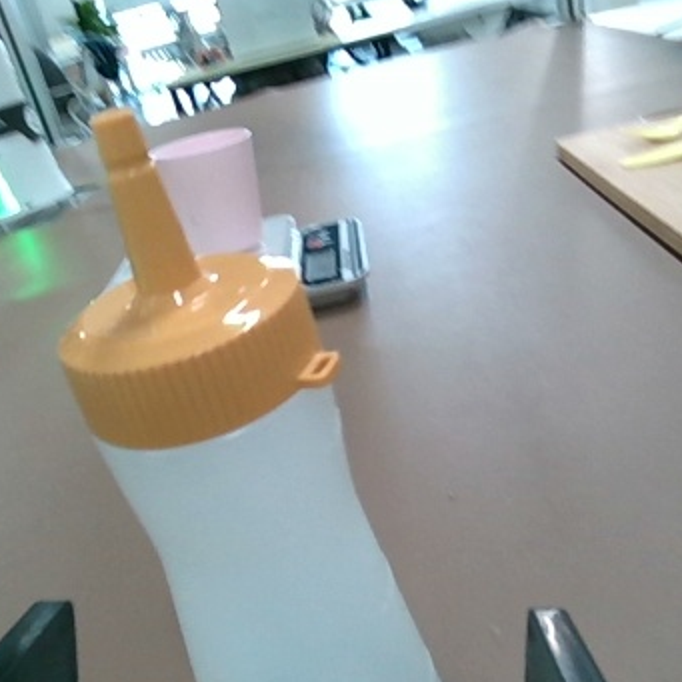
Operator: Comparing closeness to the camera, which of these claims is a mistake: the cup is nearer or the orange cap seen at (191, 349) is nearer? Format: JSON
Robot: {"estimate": "the cup is nearer"}
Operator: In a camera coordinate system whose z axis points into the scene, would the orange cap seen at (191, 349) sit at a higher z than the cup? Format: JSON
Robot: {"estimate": "no"}
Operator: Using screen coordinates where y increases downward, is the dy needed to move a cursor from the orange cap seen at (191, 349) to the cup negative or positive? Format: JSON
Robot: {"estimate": "negative"}
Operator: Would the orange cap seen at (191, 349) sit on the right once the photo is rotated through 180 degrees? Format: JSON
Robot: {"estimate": "yes"}
